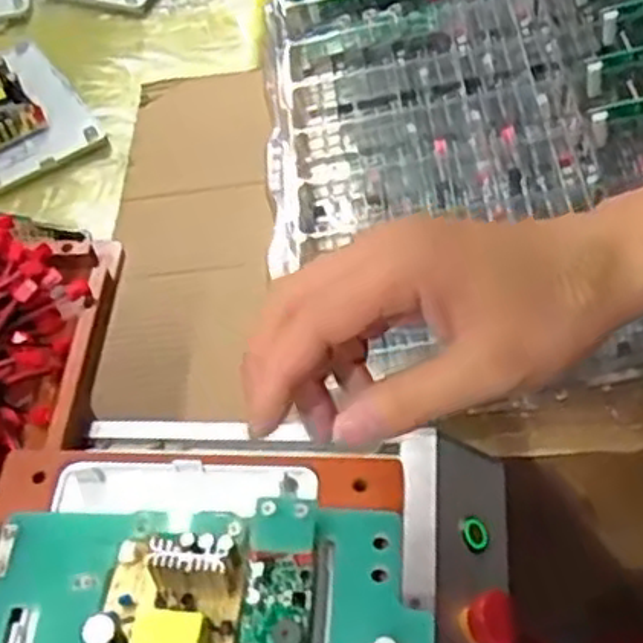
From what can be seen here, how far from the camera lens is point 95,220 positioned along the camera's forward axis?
2.795 feet

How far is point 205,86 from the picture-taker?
85.1cm

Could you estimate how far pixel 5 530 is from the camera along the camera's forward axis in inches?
17.33

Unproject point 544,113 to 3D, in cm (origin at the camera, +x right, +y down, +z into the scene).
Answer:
(14.8, -13.8, 61.3)

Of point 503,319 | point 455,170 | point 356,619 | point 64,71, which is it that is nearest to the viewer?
point 503,319

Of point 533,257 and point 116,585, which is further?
point 116,585

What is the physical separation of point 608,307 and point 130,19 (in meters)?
0.805

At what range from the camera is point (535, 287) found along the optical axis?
32.9 centimetres

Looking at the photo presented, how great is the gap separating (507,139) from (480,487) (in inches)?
8.96

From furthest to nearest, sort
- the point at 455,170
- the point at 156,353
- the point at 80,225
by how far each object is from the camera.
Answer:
the point at 80,225, the point at 156,353, the point at 455,170

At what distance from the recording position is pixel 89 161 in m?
0.882

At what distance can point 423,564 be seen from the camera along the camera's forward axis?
479 mm

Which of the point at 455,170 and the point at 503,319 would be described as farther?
the point at 455,170

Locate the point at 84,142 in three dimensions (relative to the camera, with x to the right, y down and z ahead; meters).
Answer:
(-0.223, -0.168, 0.876)

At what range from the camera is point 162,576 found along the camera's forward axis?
0.409 meters

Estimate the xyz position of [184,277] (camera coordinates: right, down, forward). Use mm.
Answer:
(-110, -36, 747)

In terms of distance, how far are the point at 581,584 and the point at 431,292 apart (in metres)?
0.664

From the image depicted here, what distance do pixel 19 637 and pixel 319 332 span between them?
0.676ft

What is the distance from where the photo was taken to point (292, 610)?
1.310 feet

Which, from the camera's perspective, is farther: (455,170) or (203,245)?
(203,245)

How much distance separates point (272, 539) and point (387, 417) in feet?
0.347

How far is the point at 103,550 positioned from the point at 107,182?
0.521m

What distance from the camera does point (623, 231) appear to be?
0.344m
